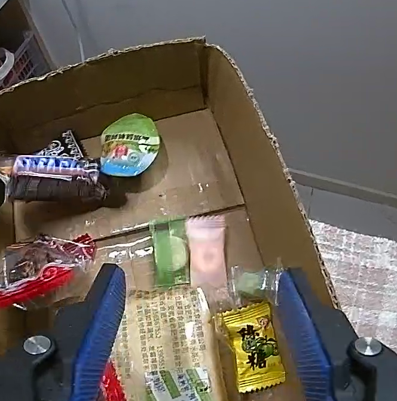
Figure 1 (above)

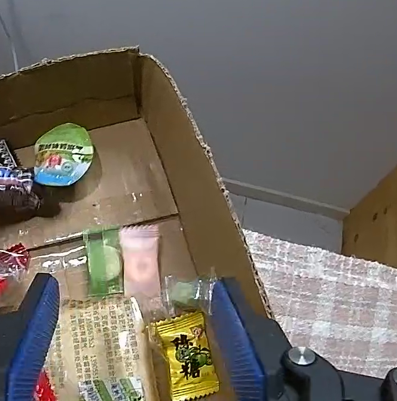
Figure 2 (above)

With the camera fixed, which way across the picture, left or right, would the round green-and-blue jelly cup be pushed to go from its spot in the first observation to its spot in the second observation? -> left
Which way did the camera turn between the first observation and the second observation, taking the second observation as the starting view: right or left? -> left
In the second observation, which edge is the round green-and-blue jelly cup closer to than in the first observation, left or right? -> left
